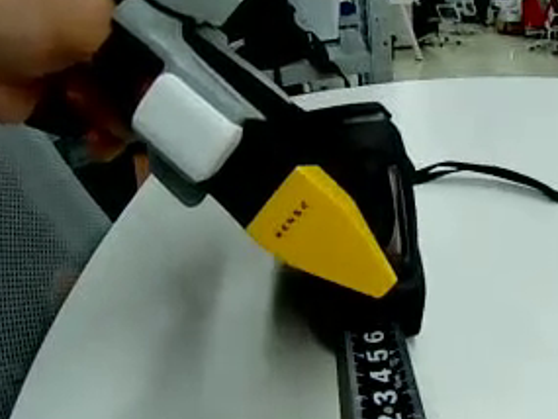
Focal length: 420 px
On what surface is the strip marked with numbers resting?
The numbered strip is resting on the white table.

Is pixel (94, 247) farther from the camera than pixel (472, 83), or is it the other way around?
pixel (472, 83)

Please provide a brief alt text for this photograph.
Gripper above a tabletop in an indoor workspace

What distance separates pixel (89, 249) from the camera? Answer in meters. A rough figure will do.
0.31

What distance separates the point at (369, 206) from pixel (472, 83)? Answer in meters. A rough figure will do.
0.44

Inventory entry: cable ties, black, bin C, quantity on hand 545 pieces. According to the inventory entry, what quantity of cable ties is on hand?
The entry lists 545 pieces on hand.

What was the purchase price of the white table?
The photo cannot show its price.

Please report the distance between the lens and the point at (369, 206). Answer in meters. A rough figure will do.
0.15

